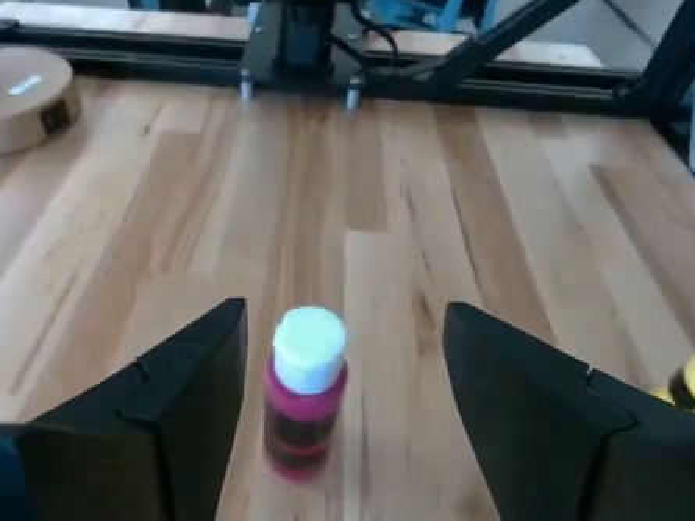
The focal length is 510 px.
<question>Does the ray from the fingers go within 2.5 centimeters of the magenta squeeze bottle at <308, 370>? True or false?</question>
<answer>False.</answer>
